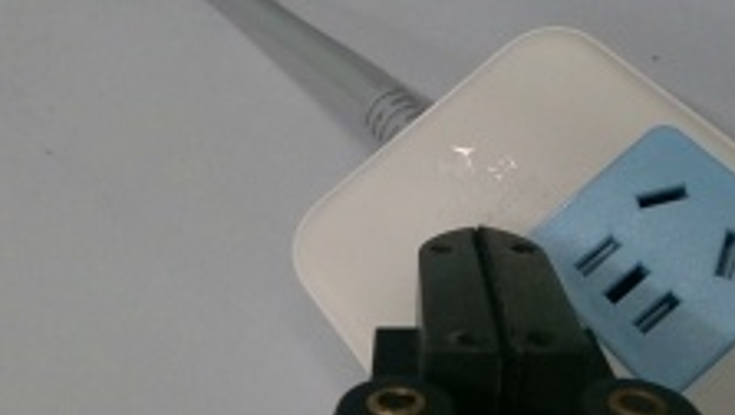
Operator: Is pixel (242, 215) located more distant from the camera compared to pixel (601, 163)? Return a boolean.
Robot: true
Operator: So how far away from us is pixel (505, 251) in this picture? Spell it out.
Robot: ten centimetres
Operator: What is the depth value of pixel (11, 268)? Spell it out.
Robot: nineteen centimetres
